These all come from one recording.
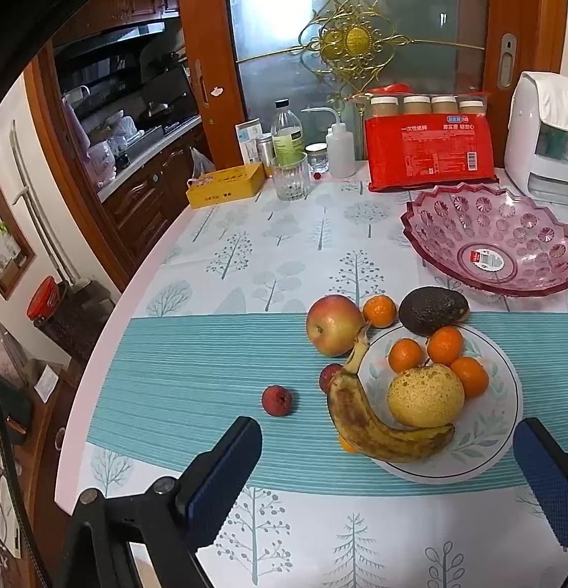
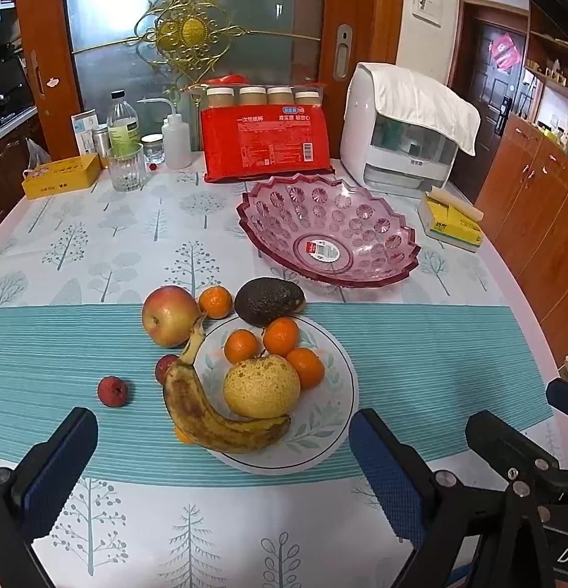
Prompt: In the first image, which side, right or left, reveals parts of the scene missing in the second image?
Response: left

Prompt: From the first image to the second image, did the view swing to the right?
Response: yes

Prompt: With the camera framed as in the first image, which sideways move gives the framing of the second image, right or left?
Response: right

